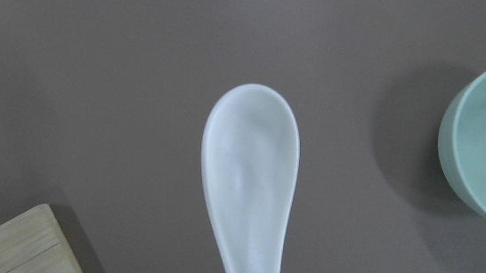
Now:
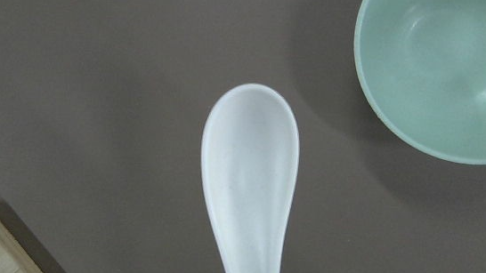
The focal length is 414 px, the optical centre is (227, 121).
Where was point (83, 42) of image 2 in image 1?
[198, 74]
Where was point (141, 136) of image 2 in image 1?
hidden
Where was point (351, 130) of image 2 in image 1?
[412, 198]
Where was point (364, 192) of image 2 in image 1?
[417, 253]
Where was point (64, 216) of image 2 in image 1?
[134, 233]
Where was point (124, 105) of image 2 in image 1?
hidden
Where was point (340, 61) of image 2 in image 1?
[410, 142]
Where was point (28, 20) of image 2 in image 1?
[151, 42]
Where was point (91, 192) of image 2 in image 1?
[170, 213]
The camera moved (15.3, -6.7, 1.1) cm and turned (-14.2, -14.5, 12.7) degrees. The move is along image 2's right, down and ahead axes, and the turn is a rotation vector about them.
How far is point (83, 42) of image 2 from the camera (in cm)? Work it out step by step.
Same point in image 1: (198, 74)
Lens distortion: small
With the camera's turn undone = (198, 74) rotated by (14.2, 14.5, -12.7) degrees = (282, -40)
Parallax in x = 282 - 83 = 199 px
Pixels from centre = 282 - 227 = 55 px
Depth = (focal length * move right - pixels from centre * move ahead) / parallax = (414 * 15.3 - 55 * 1.1) / 199 = (6334.2 - 60.5) / 199 = 6273.7 / 199 = 31.5 cm
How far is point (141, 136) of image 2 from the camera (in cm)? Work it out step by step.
Same point in image 1: hidden, so can't triangulate
Estimated depth: about 31.3 cm
